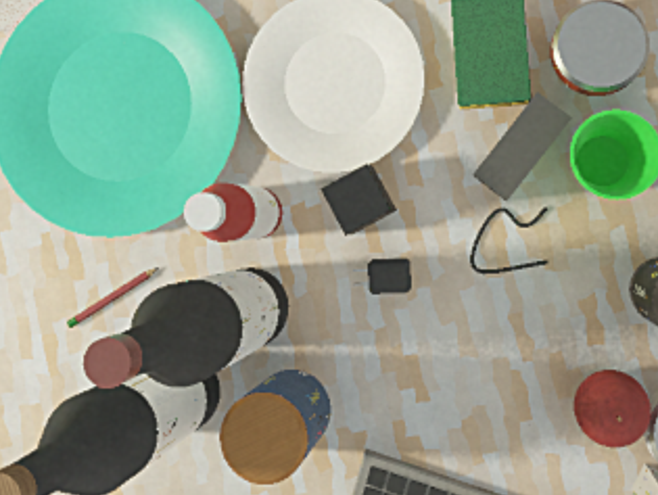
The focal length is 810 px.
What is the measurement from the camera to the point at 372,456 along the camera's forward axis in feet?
2.52

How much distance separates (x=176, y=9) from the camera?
78.6 cm

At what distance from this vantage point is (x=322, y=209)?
2.564 feet

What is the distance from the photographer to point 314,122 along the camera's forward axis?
0.78 meters

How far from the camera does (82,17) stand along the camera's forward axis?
2.657ft

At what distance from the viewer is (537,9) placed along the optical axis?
2.411 ft

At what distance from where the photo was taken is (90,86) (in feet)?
2.68

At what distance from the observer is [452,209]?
29.84 inches

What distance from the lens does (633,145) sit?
2.284ft
